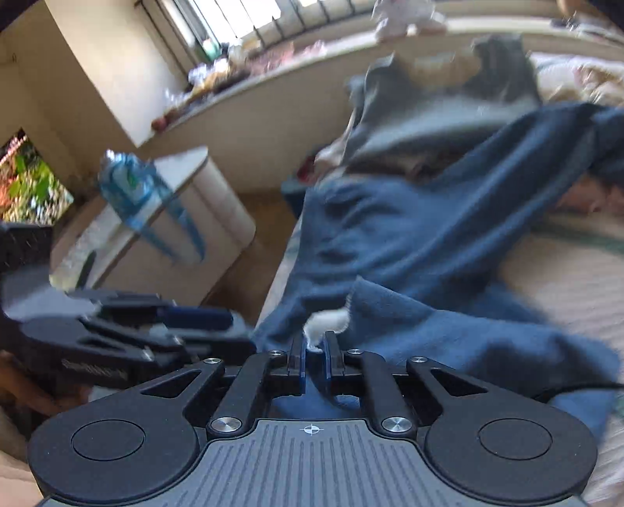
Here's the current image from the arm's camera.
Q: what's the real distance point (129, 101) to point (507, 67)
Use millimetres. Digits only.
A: 1702
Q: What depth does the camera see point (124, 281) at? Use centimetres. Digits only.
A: 50.7
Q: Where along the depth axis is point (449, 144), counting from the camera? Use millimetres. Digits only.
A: 285
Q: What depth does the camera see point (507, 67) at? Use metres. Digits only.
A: 0.232
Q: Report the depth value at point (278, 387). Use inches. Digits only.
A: 3.6
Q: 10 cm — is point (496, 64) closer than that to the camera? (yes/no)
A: no
